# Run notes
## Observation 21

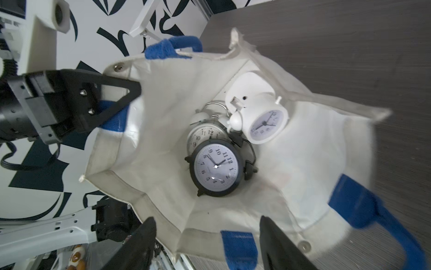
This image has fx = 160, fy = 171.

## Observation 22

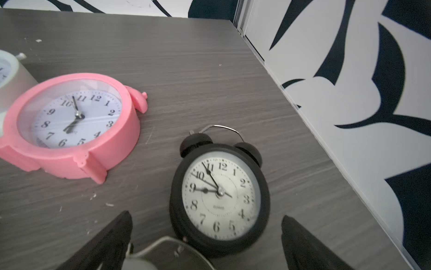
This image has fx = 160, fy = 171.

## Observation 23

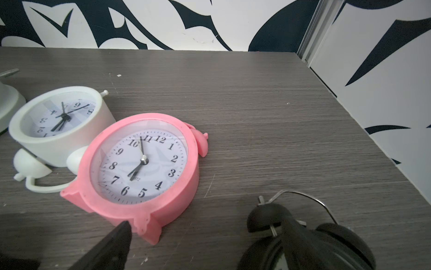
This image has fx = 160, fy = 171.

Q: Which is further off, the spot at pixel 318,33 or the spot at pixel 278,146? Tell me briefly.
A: The spot at pixel 318,33.
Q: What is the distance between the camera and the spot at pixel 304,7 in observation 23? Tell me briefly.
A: Maybe 36.6 cm.
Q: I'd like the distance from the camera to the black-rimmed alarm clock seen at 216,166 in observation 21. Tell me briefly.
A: Depth: 28.6 cm.
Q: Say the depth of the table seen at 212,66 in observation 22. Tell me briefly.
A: About 30.2 cm from the camera.
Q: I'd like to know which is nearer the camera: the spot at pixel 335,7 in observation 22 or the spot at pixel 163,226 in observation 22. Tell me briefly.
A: the spot at pixel 163,226 in observation 22
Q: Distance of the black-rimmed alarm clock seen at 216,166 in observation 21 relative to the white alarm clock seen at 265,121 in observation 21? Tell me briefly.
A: approx 11.4 cm
